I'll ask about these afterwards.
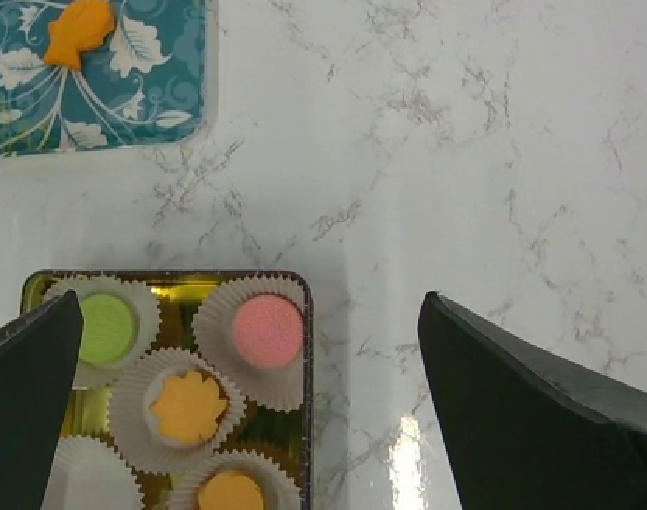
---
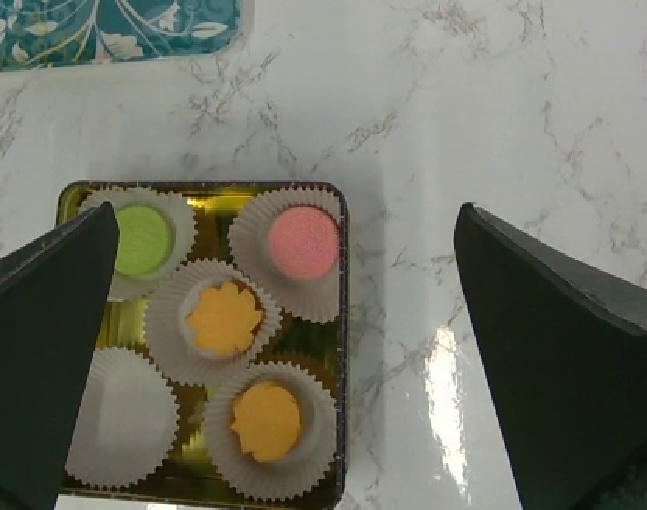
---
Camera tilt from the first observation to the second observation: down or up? down
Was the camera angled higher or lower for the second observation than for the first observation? lower
